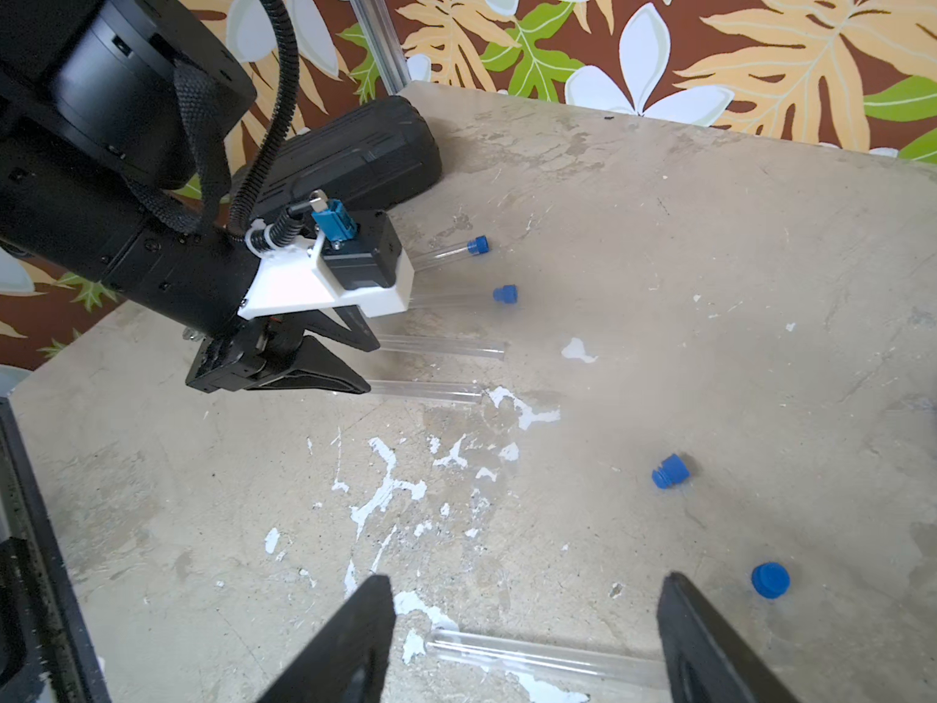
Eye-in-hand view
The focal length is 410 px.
Question: The blue stopper located at column 771, row 577 right of the gripper? Return a boolean.
Answer: true

Question: How far is the tube located at column 519, row 656 from me, looking through this camera? No need to be exact.
Answer: roughly 9 in

Question: Move the end effector until it points at the tube located at column 519, row 656 — how far in each direction, sideways and vertical? No need to be exact.
Answer: 0 in left / 6 in down

Question: Project the fingertip-to-blue stopper located at column 771, row 577 vector onto the approach axis: how long is it? No need to be exact.
Answer: roughly 3 in

